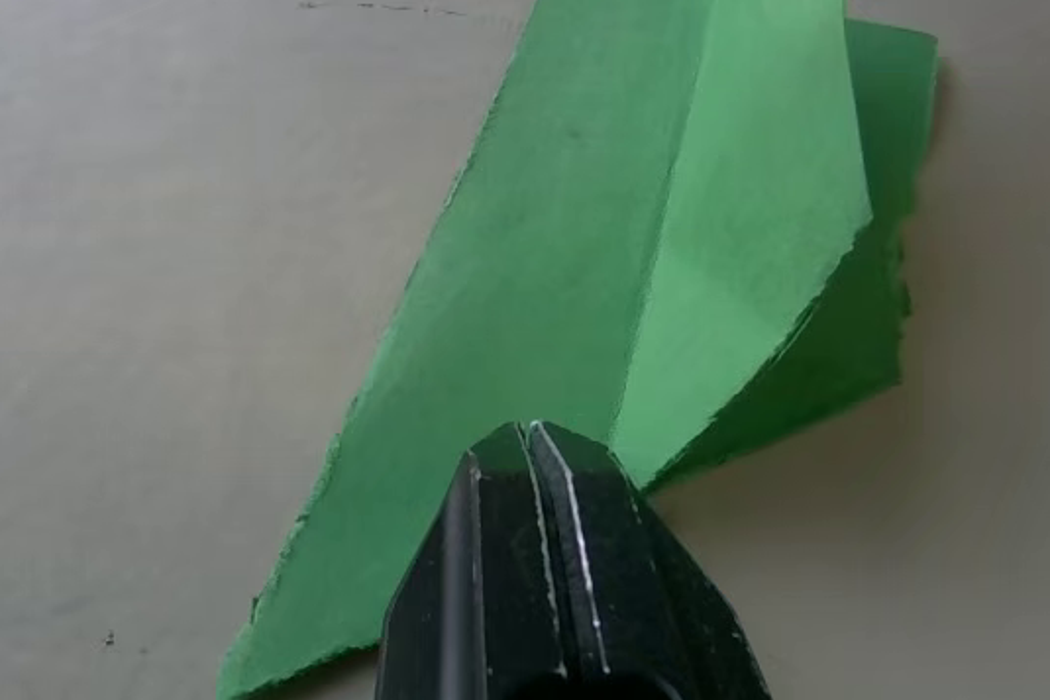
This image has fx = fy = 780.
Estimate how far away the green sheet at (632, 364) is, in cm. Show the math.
Physical size ≈ 5.9 cm
Endpoints: (418, 264), (782, 435)
Size in pixels = √((782 − 418)² + (435 − 264)²) = 402 px
Depth = focal length × physical size / size in pixels = 780 × 5.9 / 402 = 11.4 cm
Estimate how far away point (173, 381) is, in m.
0.111
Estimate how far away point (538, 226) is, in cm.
12.5
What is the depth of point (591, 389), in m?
0.112
